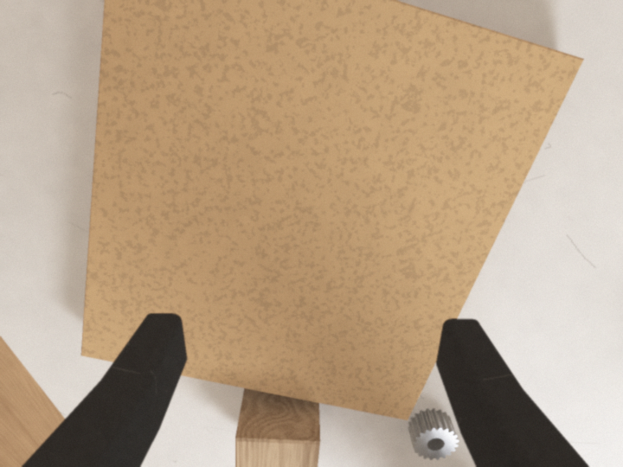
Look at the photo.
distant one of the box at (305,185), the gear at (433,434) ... gear
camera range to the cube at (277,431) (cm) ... 26.4
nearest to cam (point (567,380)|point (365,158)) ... point (365,158)
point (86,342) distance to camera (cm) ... 26.1
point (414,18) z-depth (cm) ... 19.0
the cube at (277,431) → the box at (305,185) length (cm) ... 15.2
